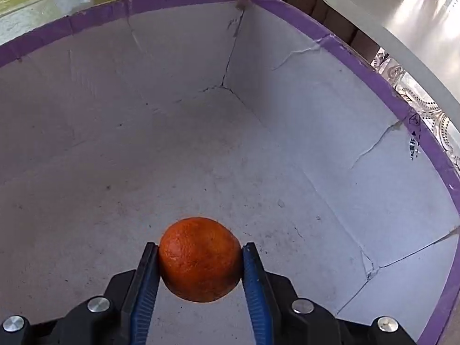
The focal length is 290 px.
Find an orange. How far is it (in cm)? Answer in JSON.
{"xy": [199, 253], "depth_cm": 11.0}
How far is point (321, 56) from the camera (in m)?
0.188
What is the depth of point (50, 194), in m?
0.210
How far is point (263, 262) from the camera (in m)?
0.209
